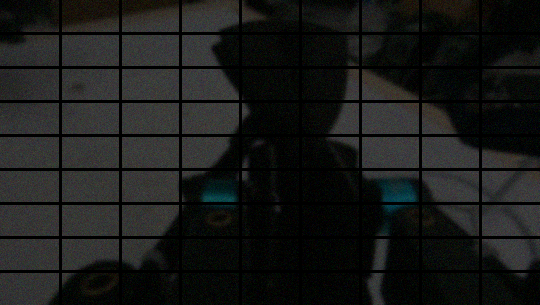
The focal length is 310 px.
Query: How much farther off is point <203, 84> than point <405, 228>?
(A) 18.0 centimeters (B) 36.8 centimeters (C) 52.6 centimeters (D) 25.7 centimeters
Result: B
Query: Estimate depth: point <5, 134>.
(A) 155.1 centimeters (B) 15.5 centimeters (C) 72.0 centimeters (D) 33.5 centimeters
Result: D
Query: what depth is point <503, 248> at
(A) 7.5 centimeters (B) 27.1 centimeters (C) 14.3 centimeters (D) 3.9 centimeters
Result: B
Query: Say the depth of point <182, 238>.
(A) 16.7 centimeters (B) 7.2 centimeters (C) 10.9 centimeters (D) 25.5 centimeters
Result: B
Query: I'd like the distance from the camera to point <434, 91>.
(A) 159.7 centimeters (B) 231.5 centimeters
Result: A
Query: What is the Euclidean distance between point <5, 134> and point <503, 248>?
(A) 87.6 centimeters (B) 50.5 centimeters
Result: B
